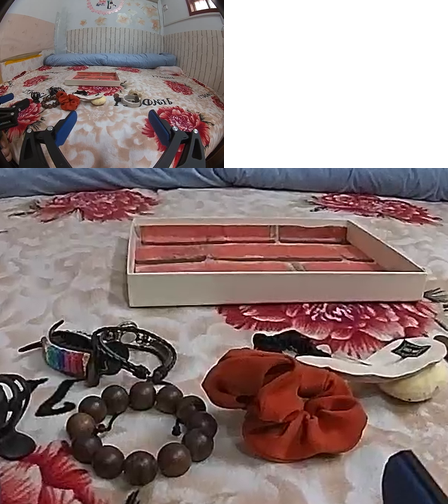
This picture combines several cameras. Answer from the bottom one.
Please, the length of the rust-orange fabric scrunchie at 287,402? (Unit: meters) -> 0.103 metres.
Distance of the rust-orange fabric scrunchie at 287,402 from the lens? (Unit: meters) -> 0.263 metres.
Please report the distance between the lens and the tray at 276,285. (Unit: meters) -> 0.463 metres.
